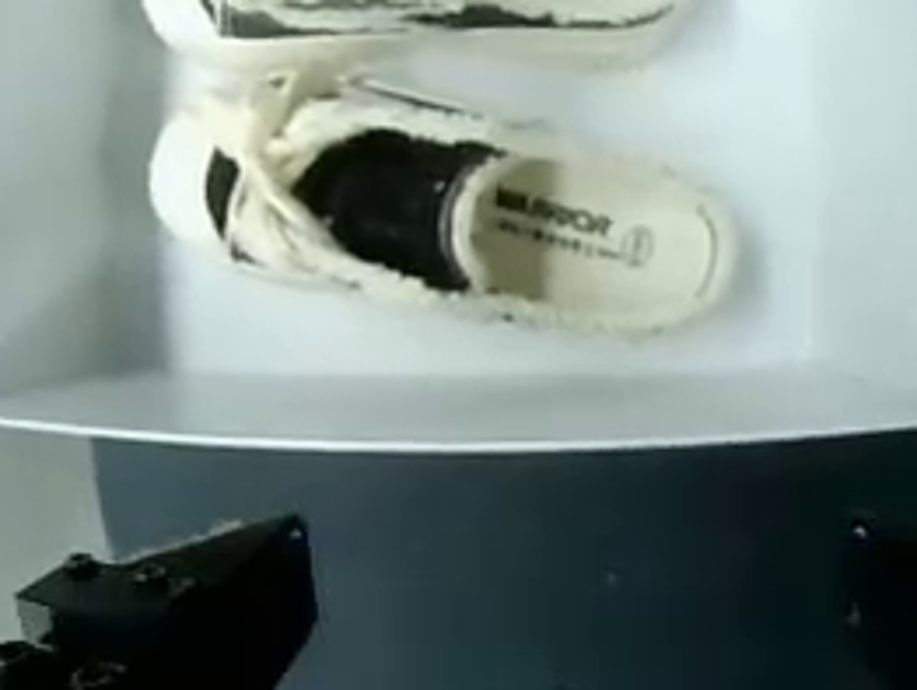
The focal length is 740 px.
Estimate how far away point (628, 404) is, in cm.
26.2
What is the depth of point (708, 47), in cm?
34.1
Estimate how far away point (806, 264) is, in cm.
34.2
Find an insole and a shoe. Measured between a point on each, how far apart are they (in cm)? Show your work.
Insole: pixel (589, 236), depth ≈ 31.7 cm
Shoe: pixel (369, 190), depth ≈ 27.5 cm
Difference across the image ≈ 8.7 cm
Depth difference = 31.7 - 27.5 = 4.2 cm
Straight-line distance = sqrt(difference across the image^2 + depth difference^2) = sqrt(8.7^2 + 4.2^2) = 9.7 cm
